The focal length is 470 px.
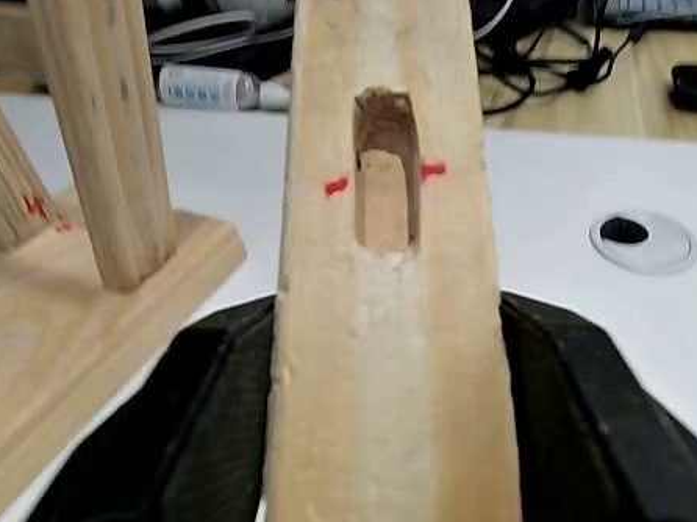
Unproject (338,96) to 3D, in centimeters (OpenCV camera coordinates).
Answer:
(-0.2, -3.4, 10.0)

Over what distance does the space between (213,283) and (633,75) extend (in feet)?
1.53

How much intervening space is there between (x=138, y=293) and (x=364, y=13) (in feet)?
0.63

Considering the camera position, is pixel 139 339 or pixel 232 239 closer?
pixel 139 339

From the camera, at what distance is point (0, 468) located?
0.18m

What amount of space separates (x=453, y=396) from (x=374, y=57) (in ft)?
0.24

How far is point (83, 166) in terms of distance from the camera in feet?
0.70

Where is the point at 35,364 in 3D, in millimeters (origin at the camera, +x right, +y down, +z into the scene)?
(-138, 46, 222)

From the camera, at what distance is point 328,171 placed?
93mm

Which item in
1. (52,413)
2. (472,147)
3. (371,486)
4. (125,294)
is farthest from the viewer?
(125,294)

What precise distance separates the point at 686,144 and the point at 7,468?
449mm

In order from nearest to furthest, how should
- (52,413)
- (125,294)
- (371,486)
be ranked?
(371,486)
(52,413)
(125,294)

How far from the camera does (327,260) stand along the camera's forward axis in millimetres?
85

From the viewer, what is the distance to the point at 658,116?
15.88 inches

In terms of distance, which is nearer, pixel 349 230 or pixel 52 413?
pixel 349 230

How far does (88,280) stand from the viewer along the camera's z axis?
0.26 m

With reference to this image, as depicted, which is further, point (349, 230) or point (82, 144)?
point (82, 144)

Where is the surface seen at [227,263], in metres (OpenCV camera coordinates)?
(-0.071, 0.002, 0.288)

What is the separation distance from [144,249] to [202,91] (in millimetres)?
280

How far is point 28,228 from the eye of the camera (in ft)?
0.96

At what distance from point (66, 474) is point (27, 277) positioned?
254 millimetres

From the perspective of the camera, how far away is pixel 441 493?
0.224ft

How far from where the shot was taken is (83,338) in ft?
0.76
